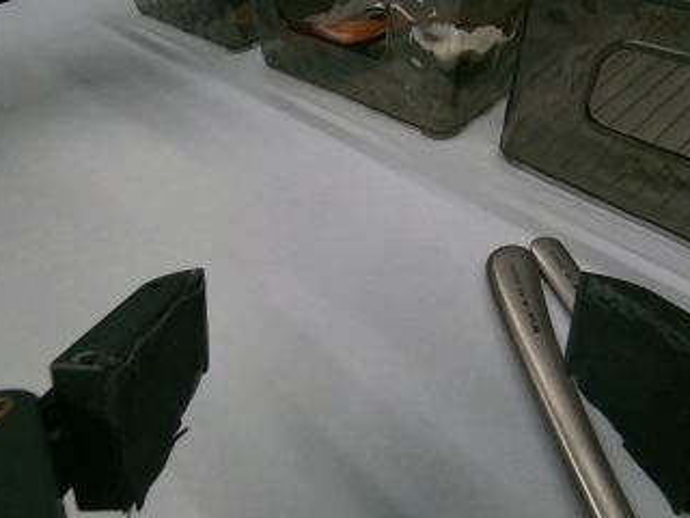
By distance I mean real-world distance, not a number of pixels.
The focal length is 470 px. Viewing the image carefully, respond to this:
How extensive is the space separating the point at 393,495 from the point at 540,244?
103 mm

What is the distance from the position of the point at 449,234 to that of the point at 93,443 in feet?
0.490

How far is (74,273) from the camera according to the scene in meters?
0.195

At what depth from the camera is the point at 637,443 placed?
0.077 m

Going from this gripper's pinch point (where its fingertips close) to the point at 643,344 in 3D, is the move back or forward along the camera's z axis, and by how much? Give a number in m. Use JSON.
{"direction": "back", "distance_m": 0.038}

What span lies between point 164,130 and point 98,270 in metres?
0.104

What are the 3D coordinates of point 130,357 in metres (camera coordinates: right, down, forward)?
(-0.029, 0.013, 0.063)

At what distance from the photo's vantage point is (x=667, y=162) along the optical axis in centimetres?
16.0

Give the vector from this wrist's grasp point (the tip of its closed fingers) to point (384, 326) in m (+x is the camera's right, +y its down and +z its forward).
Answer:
(0.006, 0.017, 0.048)

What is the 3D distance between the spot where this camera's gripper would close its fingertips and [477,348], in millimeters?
57

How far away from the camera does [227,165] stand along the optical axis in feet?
0.770

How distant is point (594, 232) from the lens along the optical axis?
18.1 centimetres

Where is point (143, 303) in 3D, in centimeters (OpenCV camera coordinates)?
(-3.3, 0.7, 7.6)

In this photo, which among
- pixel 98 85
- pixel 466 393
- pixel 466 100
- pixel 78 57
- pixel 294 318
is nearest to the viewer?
pixel 466 393

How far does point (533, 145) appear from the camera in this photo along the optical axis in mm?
194

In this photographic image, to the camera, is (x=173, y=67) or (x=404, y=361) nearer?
(x=404, y=361)

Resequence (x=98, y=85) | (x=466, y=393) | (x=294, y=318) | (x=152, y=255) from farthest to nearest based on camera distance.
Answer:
(x=98, y=85) > (x=152, y=255) > (x=294, y=318) > (x=466, y=393)

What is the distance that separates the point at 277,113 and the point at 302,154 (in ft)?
0.146

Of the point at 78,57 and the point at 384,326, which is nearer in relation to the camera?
the point at 384,326

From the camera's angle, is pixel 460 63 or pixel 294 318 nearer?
pixel 294 318

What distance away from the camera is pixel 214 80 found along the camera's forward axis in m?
0.297

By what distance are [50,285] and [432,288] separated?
155mm

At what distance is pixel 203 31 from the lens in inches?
13.15

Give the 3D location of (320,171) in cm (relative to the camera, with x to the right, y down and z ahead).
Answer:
(-1.2, -4.1, 22.2)

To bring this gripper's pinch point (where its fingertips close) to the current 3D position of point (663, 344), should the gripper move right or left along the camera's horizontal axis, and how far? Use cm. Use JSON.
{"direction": "right", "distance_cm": 4.0}

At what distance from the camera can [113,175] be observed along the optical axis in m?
0.239

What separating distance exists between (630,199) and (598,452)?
0.324 ft
